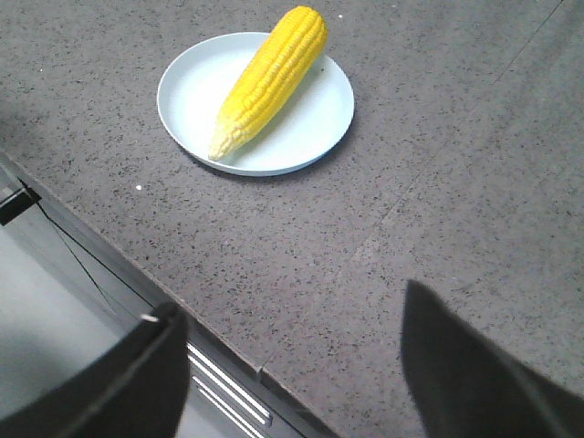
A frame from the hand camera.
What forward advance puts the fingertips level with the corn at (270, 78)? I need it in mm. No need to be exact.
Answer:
314
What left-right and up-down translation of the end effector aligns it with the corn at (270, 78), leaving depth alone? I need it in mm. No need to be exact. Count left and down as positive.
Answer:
[+22, -39]
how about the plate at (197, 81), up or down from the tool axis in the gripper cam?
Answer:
up
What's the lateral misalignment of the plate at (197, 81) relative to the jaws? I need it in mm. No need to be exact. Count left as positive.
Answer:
+98
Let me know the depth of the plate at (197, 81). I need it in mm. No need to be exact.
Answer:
453
